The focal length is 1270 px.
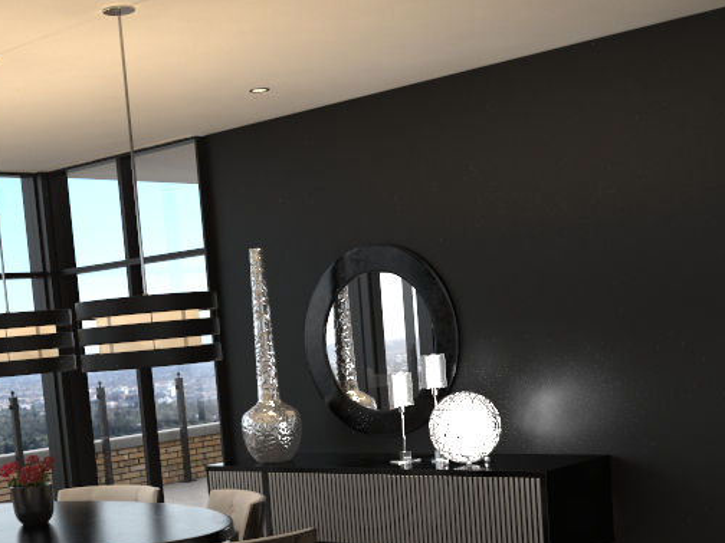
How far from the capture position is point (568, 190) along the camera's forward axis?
21.1 feet

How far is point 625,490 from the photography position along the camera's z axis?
6.25 metres

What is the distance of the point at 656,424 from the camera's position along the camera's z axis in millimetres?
6154

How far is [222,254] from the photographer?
7.93 meters

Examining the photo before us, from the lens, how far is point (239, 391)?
787 cm

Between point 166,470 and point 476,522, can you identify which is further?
point 166,470

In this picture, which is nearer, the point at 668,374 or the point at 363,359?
the point at 668,374

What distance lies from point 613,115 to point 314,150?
185 cm

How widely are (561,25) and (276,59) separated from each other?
127 centimetres

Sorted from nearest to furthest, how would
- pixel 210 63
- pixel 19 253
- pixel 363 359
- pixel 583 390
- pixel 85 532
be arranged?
1. pixel 85 532
2. pixel 210 63
3. pixel 583 390
4. pixel 363 359
5. pixel 19 253

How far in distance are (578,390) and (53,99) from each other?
2.97 meters

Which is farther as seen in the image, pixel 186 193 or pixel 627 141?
pixel 186 193

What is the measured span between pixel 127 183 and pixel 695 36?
386 cm

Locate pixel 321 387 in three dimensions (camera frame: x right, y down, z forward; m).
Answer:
(-0.24, 0.67, 7.42)

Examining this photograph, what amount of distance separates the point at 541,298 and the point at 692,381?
883 mm

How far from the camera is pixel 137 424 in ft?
27.8

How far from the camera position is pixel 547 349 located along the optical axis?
6.52 m

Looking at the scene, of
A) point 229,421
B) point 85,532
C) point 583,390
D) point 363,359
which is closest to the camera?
point 85,532

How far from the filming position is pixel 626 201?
626 centimetres

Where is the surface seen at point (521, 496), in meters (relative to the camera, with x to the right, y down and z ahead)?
(0.74, 1.04, 5.90)

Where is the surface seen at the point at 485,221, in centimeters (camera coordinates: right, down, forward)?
(62, -24, 674)

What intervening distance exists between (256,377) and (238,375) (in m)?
0.16

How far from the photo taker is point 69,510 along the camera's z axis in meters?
5.65
